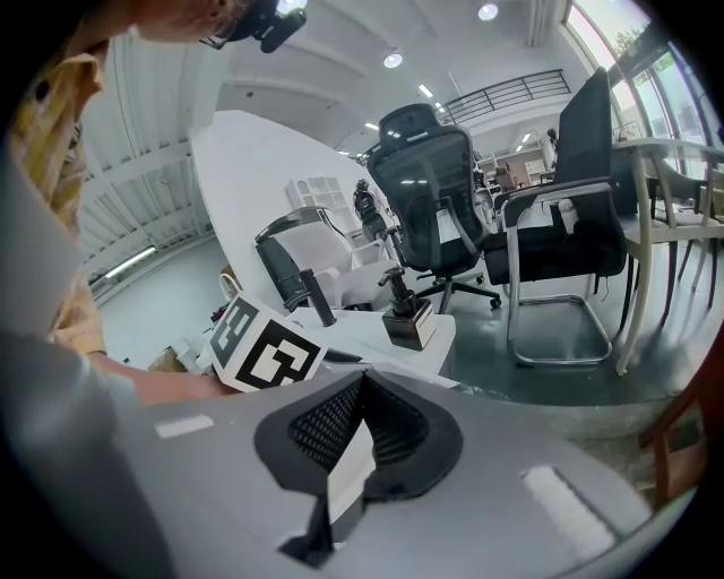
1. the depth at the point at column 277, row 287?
1469 millimeters
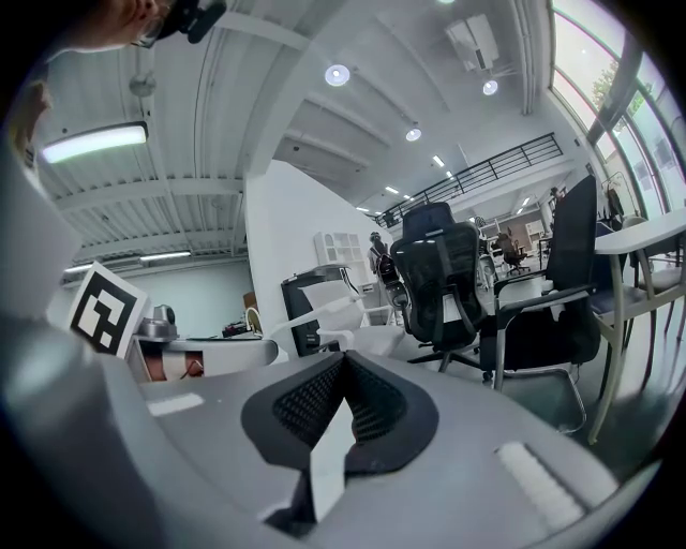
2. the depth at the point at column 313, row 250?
2941 millimeters
